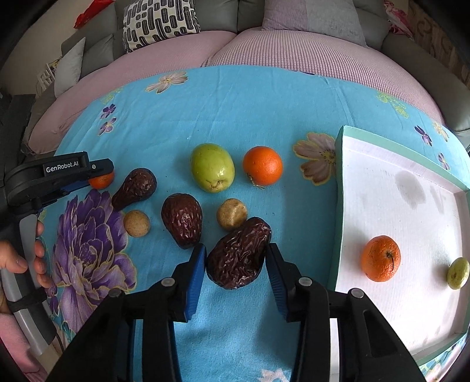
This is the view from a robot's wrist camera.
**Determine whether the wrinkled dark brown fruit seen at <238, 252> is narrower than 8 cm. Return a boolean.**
True

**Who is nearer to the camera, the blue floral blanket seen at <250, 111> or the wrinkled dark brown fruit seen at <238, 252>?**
The wrinkled dark brown fruit

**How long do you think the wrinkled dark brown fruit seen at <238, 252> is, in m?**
About 0.056 m

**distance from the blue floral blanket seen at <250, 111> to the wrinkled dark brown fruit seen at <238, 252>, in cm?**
About 17.7 cm

